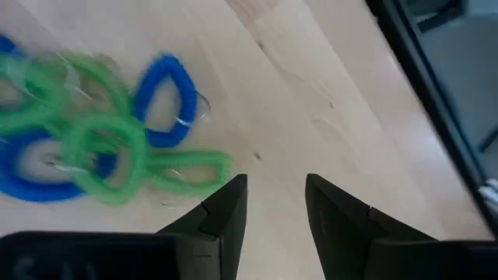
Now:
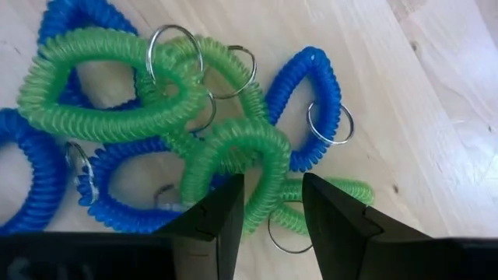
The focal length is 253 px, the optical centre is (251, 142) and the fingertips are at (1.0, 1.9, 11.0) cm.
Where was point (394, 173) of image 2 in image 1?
[254, 144]
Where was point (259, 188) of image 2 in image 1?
[133, 163]
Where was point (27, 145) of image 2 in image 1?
out of view
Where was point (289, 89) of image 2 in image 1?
[150, 86]
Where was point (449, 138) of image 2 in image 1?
[298, 114]
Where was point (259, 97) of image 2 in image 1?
[123, 93]
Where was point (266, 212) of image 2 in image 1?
[138, 178]
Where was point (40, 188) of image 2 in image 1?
out of view
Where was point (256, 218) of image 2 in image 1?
[132, 183]
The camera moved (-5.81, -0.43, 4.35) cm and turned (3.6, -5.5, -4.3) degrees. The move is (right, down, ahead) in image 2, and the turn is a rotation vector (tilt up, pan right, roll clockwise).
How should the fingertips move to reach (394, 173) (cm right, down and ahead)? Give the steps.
Match in image 1: (254, 144)
Lens distortion: small
Without the rotation = (254, 144) rotated by (-3.6, 5.5, 4.3) degrees = (278, 161)
Disparity in x = 278 - 394 = -116 px
Pixels from centre = 278 - 251 = 27 px
Depth = (focal length * move right - pixels from centre * move ahead) / disparity = (253 * (-5.81) - 27 * 4.35) / (-116) = (-1469.93 - 117.45) / (-116) = -1587.38 / (-116) = 13.7 cm
Right of the camera = (x - centre x) * depth / focal length = (394 - 251) * 13.7 / 253 = 7.7 cm
Down from the camera = (y - centre y) * depth / focal length = (173 - 142) * 13.7 / 253 = 1.7 cm
From the fingertips = (right, down, depth) - fingertips = (7.7, 1.7, 13.7) - (1.0, 1.9, 11.0) = (6.7, -0.2, 2.7) cm
Would closing now pinch that exact spot? no
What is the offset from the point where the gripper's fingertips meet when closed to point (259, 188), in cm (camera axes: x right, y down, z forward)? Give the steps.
Match in image 1: (133, 163)
Lens distortion: small
Without the rotation = (133, 163) rotated by (-3.6, 5.5, 4.3) degrees = (159, 170)
Disparity in x = 159 - 259 = -100 px
Pixels from centre = 159 - 251 = -92 px
Depth = (focal length * move right - pixels from centre * move ahead) / disparity = (253 * (-5.81) - (-92) * 4.35) / (-100) = (-1469.93 - (-400.2)) / (-100) = -1069.73 / (-100) = 10.7 cm
Right of the camera = (x - centre x) * depth / focal length = (259 - 251) * 10.7 / 253 = 0.3 cm
Down from the camera = (y - centre y) * depth / focal length = (188 - 142) * 10.7 / 253 = 1.9 cm
From the fingertips = (right, down, depth) - fingertips = (0.3, 1.9, 10.7) - (1.0, 1.9, 11.0) = (-0.7, 0.0, -0.3) cm
Would closing now pinch that exact spot? yes
